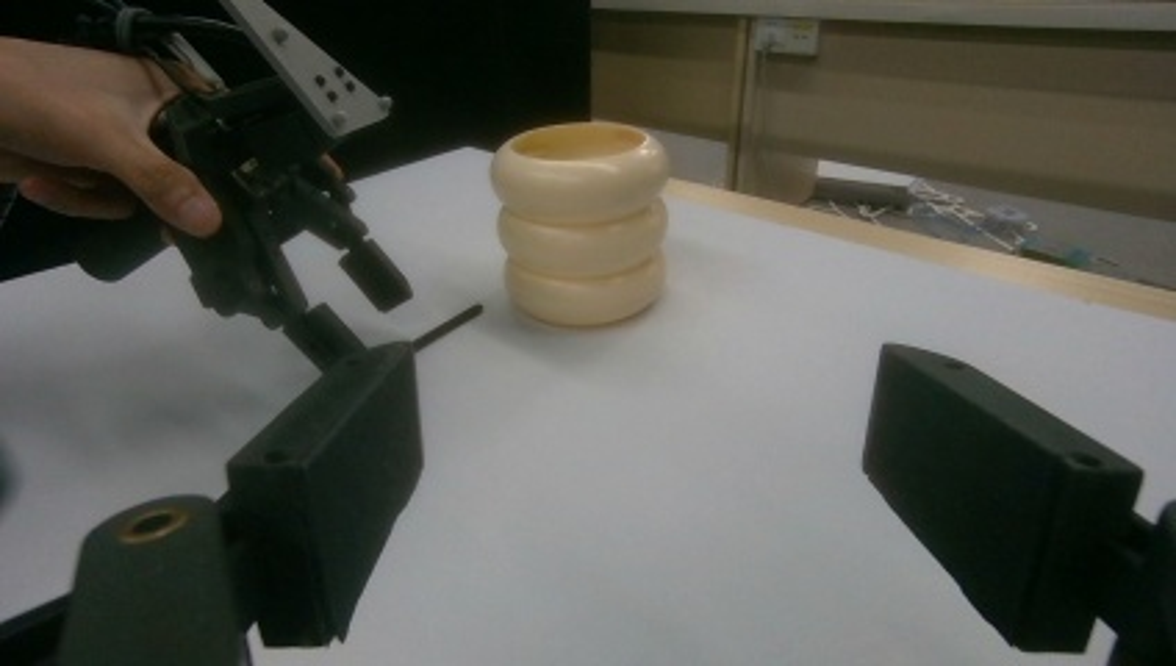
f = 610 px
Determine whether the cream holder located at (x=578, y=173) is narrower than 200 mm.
yes

